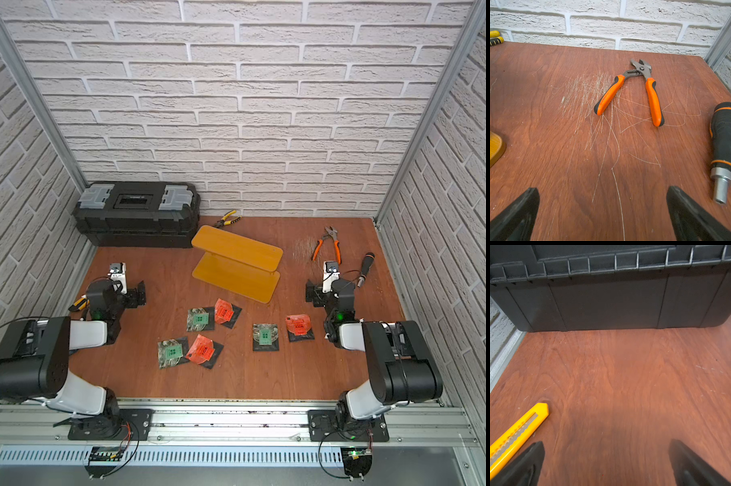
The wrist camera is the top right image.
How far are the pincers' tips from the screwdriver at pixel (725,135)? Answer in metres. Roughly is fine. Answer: 0.20
